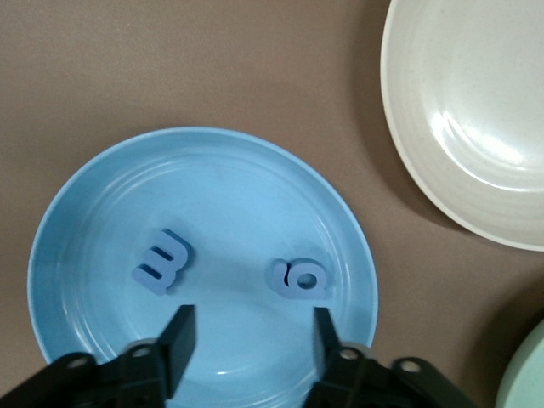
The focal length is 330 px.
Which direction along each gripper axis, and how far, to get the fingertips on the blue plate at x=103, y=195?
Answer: left: 8.9 centimeters, up: 6.7 centimeters, forward: 3.1 centimeters
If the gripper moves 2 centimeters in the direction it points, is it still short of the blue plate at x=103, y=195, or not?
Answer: yes
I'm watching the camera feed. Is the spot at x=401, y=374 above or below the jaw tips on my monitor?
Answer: below
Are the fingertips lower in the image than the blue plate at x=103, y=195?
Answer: yes
